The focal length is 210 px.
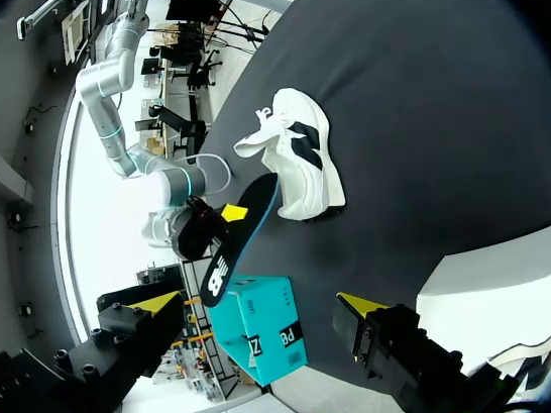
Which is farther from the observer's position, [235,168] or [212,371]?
[212,371]

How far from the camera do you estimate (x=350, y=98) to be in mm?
338

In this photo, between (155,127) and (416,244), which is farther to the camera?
(155,127)

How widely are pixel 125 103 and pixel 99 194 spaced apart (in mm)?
1913

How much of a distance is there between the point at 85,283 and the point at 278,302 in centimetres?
333.3

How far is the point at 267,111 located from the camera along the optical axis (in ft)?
1.350

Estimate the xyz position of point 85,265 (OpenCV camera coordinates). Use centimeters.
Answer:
(-281.4, 84.4, 213.4)

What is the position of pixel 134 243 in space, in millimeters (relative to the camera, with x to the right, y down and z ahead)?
(-2086, 541, 2640)

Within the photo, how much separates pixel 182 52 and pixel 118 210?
2688 millimetres

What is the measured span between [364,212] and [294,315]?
13.72 inches

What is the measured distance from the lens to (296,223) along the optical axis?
20.06 inches

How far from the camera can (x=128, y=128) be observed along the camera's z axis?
2.990 metres

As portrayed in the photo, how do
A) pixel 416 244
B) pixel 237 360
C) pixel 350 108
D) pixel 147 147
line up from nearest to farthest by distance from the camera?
pixel 416 244, pixel 350 108, pixel 237 360, pixel 147 147

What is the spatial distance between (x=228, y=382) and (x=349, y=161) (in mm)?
3960

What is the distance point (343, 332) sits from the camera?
0.087 m

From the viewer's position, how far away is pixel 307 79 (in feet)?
1.358

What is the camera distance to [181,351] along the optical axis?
246.2cm

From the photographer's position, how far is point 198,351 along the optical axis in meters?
2.376

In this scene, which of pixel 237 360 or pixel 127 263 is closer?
pixel 237 360

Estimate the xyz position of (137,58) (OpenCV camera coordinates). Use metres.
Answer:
(-3.058, -3.511, 3.240)

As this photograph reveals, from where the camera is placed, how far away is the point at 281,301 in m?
0.517

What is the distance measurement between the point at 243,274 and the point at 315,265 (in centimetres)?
41.6

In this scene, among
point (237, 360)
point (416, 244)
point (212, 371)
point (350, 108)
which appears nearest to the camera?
point (416, 244)
